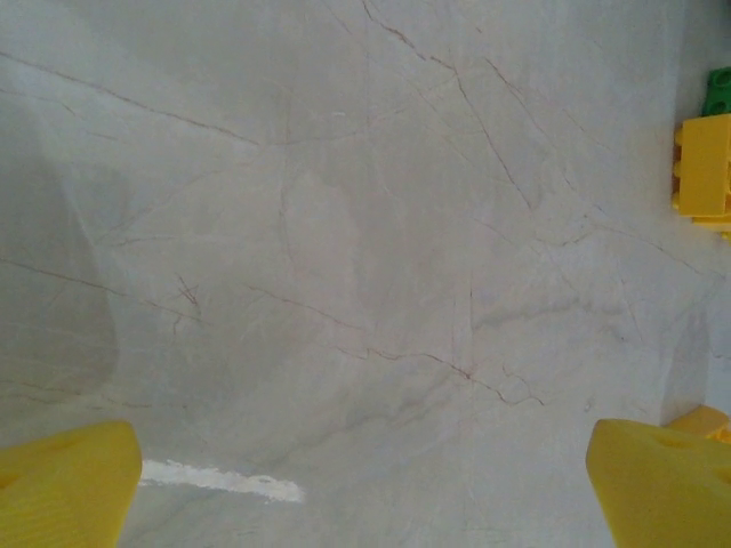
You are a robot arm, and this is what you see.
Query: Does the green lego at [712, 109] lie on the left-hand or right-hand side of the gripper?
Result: Right
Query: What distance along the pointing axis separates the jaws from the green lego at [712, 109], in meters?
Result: Around 0.184 meters
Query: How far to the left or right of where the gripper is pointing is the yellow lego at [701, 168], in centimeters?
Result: Right: 16.8 centimeters
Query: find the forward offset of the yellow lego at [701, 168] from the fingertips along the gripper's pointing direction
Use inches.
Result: Around 5.9 inches
